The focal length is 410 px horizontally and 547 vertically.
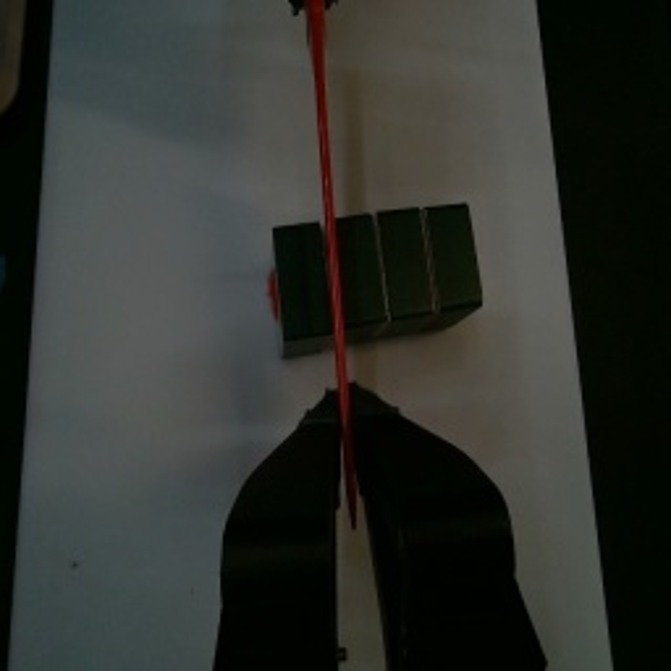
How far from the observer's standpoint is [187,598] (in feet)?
0.527

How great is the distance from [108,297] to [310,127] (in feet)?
0.354

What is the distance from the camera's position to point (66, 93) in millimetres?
180

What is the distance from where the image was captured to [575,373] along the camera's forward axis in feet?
0.642

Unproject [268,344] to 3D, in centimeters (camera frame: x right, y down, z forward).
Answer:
(-3.0, 0.1, 17.8)

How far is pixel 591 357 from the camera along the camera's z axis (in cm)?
19.8

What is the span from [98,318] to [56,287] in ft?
0.066

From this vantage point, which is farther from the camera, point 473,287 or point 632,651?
point 632,651

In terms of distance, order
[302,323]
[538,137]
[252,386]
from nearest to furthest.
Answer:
[302,323], [252,386], [538,137]

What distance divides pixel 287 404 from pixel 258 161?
0.086 metres

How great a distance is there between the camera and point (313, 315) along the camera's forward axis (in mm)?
147

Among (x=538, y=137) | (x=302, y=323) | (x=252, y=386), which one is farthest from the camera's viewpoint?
(x=538, y=137)

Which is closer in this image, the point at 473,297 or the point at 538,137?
the point at 473,297

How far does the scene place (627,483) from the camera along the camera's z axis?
0.192 meters

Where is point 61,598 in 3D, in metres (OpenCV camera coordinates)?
(-0.107, 0.075, 0.155)

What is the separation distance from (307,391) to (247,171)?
81mm

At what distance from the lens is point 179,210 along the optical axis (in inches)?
7.09

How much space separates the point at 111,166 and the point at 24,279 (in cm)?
5.1

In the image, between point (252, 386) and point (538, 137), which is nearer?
point (252, 386)

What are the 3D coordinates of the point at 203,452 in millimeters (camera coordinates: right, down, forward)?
(-56, 34, 169)

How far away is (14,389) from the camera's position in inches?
6.38

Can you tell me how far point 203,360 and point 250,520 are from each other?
110 mm

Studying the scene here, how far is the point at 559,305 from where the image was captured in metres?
0.199
